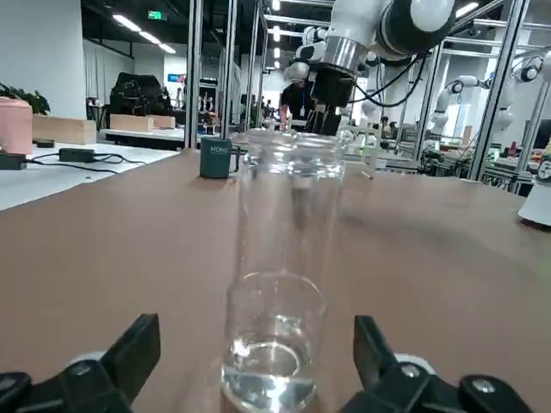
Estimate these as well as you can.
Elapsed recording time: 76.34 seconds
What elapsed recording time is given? 76.34 seconds
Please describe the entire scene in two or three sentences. A transparent container holding some clear liquid stands on a brown tabletop, with a dark mug behind it and black gripper fingers at the lower edge of the view. A white and black robotic arm reaches in from above. The background is an indoor workspace with metal frames, further robotic arms, white tables and ceiling lights.
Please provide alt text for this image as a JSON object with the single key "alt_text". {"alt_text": "A clear container with liquid on a brown table in front of a robot gripper, with a dark mug and robotic arms behind it"}
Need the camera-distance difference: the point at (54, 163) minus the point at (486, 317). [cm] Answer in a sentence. The distance from the camera to the point at (54, 163) exceeds that to the point at (486, 317) by 56.1 cm.
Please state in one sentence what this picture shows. A tall, clear container partly filled with clear liquid stands on a brown table between two black gripper fingers, with robotic arms and metal framing in the background.
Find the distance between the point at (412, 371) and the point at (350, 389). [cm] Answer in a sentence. The distance of the point at (412, 371) from the point at (350, 389) is about 14.3 cm.
